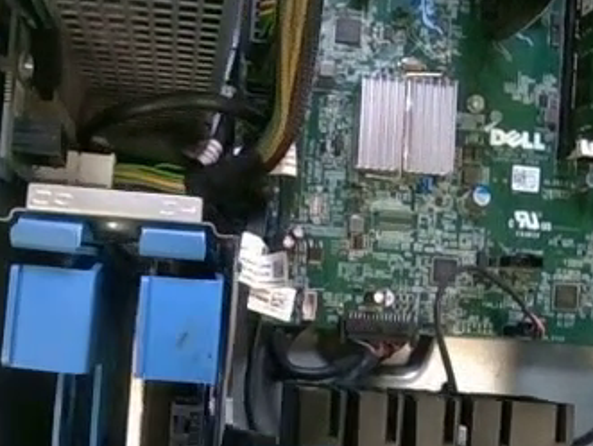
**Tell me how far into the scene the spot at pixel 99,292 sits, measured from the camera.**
18 cm

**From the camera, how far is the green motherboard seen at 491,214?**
34 cm

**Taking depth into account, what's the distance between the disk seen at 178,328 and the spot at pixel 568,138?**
24 cm

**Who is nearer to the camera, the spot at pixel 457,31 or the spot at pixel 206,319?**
the spot at pixel 206,319

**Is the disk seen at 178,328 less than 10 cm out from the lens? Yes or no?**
no

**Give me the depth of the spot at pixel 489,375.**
35 cm

